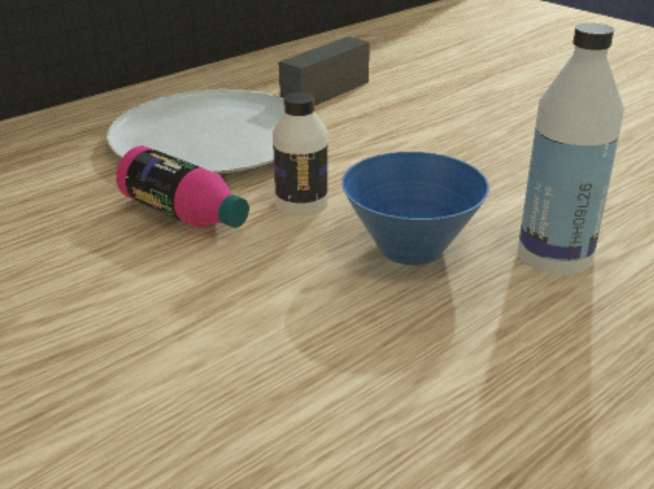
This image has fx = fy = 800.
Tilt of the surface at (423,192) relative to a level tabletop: 61 deg
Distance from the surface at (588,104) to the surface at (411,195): 0.201 m
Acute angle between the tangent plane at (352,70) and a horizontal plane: 90 deg
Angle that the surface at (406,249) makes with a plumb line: 29 deg
